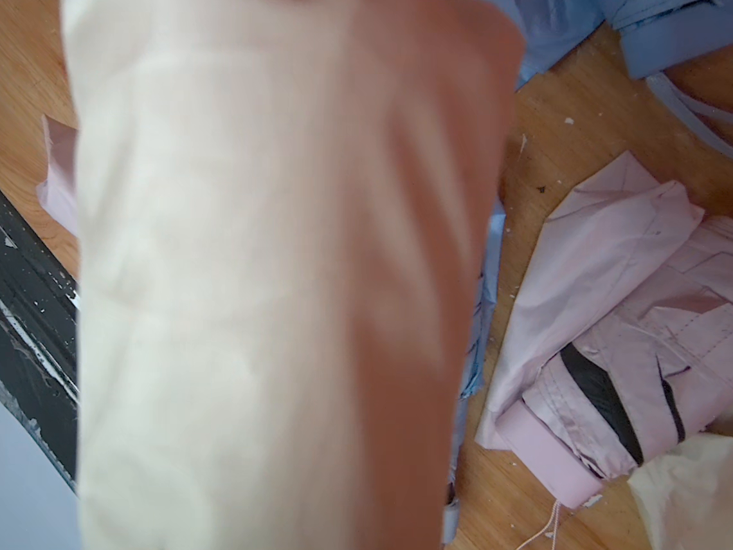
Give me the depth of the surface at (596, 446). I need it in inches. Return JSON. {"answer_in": 10.7}
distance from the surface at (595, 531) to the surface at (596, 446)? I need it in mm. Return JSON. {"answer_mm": 83}
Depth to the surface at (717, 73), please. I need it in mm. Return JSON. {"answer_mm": 290}
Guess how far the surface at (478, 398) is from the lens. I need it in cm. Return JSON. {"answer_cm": 31.3}
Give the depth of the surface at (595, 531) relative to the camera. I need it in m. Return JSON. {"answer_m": 0.321}
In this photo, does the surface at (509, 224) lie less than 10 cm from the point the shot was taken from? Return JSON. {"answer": false}
